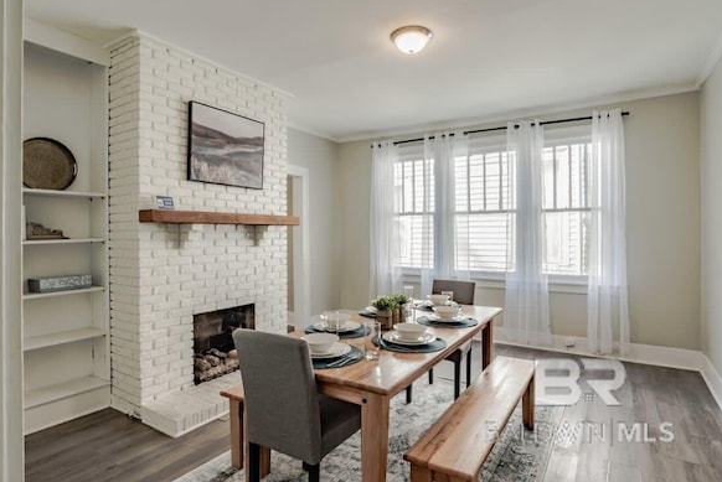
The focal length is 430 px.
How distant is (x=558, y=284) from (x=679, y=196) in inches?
53.9

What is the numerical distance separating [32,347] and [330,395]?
212 centimetres

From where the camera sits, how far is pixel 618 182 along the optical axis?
14.2ft

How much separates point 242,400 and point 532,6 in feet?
9.31

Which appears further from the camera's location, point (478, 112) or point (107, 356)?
point (478, 112)

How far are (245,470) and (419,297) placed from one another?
142 inches

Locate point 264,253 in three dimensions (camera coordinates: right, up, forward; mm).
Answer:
(-909, -116, 4044)

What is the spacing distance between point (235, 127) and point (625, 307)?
4.08m

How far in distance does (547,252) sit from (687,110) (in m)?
1.82

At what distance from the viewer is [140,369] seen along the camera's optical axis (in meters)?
3.00

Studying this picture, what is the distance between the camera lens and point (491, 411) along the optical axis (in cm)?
219

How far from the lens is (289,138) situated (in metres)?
5.31

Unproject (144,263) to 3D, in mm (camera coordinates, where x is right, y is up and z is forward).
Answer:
(-1523, -156, 2991)

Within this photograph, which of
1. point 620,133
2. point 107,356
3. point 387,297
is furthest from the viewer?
point 620,133

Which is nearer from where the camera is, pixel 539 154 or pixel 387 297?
pixel 387 297

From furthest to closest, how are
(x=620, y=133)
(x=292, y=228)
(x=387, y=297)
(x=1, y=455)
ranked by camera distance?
(x=292, y=228) > (x=620, y=133) > (x=387, y=297) > (x=1, y=455)

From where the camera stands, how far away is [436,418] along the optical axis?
120 inches

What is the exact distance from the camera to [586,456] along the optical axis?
8.48ft

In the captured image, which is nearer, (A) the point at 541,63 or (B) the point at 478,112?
(A) the point at 541,63

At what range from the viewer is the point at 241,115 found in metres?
3.75

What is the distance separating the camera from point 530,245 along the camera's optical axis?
4741 millimetres

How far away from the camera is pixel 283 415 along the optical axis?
1.87 meters

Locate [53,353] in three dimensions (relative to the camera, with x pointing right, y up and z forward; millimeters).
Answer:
(-2233, -820, 3087)
